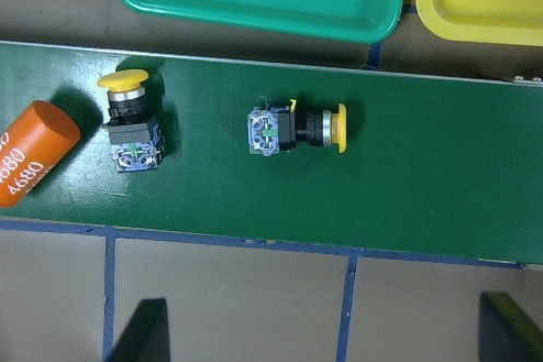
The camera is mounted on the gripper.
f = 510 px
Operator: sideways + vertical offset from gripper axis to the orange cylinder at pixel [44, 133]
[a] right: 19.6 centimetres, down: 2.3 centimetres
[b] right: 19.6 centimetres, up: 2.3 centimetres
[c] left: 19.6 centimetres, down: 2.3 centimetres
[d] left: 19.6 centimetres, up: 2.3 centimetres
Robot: d
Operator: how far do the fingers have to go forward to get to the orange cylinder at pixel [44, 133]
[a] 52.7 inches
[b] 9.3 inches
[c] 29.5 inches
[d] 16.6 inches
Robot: b
